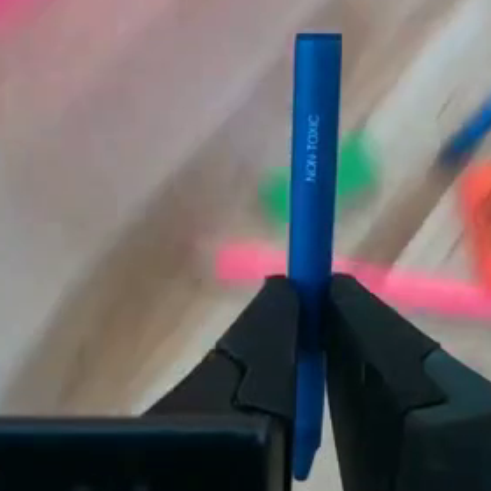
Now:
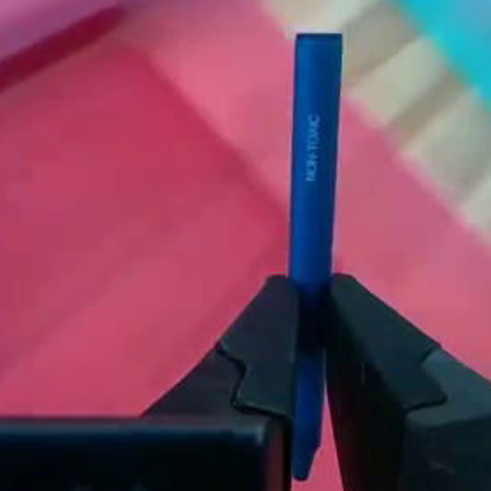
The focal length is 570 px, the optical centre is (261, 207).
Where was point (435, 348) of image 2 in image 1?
on the gripper
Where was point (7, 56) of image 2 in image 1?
out of view
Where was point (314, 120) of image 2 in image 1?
moved
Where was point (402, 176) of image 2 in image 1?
out of view
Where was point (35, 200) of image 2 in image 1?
out of view
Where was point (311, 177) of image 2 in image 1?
moved
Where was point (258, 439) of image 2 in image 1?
on the gripper
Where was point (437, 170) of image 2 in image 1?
out of view
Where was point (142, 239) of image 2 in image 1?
out of view
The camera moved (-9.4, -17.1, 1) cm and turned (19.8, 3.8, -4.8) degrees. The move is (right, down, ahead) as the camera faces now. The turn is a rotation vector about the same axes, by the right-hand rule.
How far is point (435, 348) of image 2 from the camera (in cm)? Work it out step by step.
Match in image 1: it moves with the camera, so can't triangulate
Depth by eye ≈ 7.6 cm
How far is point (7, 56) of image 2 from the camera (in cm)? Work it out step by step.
Match in image 1: out of view, so can't triangulate
Depth by eye ≈ 23.1 cm
